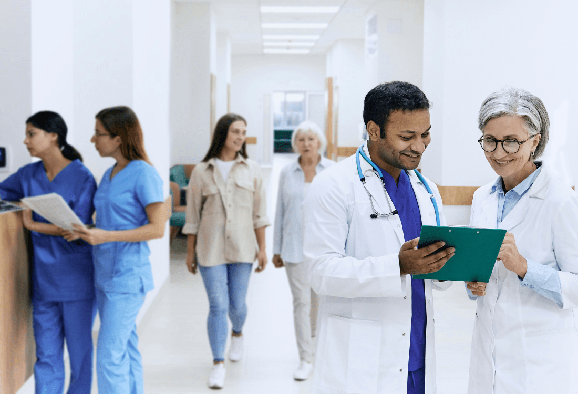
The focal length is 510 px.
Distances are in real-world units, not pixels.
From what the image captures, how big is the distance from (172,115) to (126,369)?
632 cm

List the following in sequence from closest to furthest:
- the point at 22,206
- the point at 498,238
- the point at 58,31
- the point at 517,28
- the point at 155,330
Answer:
the point at 498,238 → the point at 22,206 → the point at 58,31 → the point at 155,330 → the point at 517,28

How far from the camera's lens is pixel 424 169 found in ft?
18.4

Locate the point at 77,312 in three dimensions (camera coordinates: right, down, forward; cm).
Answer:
(-102, 56, 246)

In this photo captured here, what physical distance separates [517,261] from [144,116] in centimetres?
305

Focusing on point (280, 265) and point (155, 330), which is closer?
point (280, 265)

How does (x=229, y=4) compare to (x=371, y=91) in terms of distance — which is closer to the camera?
(x=371, y=91)

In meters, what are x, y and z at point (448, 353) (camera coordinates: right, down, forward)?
(1.14, 1.12, 3.66)

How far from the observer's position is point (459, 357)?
142 inches

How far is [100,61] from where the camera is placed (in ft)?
11.4

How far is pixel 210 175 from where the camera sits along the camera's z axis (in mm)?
3168

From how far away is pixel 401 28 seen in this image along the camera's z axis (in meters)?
7.51

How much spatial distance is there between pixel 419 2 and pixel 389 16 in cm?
46

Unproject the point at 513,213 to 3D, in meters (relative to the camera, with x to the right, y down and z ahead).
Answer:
(0.71, 0.05, 1.62)

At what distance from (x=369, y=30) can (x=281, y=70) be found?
24.8 ft

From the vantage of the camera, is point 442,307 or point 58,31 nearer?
point 58,31

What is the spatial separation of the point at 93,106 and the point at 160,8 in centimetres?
146

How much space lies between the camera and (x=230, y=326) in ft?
14.0

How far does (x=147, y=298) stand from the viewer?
13.5 ft

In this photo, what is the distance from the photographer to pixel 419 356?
159cm

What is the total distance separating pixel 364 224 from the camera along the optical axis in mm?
1527

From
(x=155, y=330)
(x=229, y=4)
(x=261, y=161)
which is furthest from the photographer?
(x=261, y=161)

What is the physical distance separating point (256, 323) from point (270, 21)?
750 centimetres
